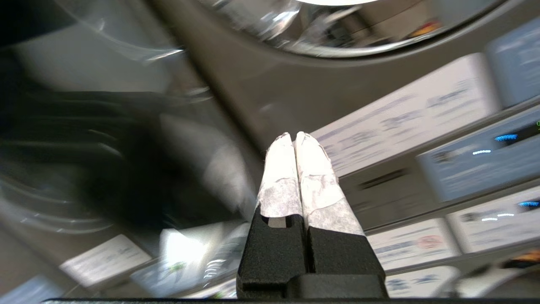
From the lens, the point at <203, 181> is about 53.6cm away.
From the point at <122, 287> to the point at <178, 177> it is 42.0cm.
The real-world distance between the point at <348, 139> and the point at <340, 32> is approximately 15.4cm.
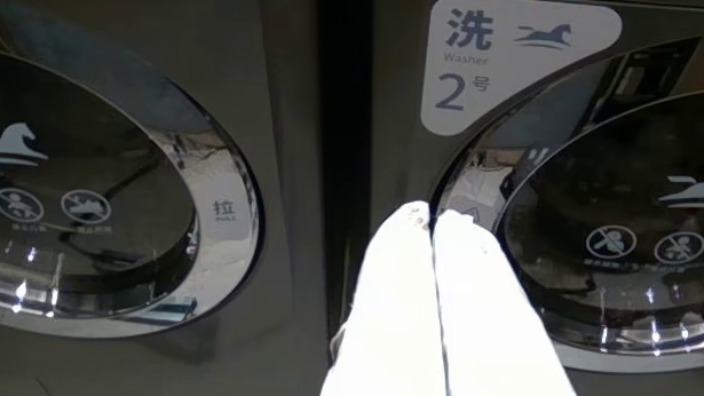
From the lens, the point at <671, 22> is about 59.0cm away.
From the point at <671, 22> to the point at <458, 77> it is 17.1cm.
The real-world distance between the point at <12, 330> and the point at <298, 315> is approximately 40.4cm.
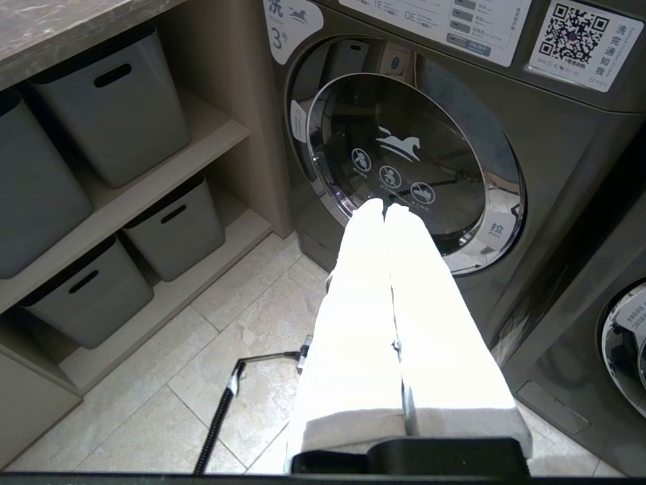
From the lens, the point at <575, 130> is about 57.0cm away.
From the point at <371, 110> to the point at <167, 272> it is 81.6cm.
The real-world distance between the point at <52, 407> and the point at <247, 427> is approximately 49.2cm.
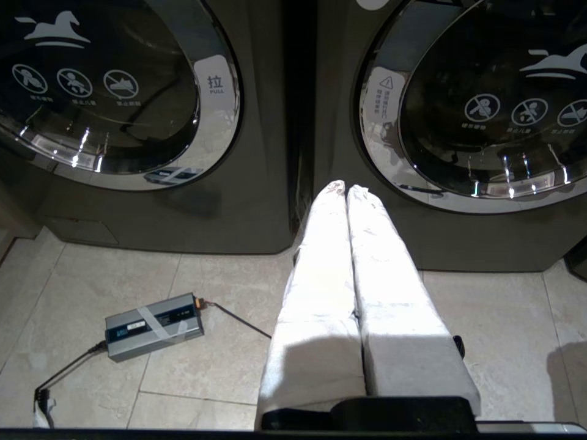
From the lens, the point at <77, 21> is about 57.7cm away.
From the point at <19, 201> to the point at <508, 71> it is 107.0cm.
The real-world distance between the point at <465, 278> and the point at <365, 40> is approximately 74.7cm.
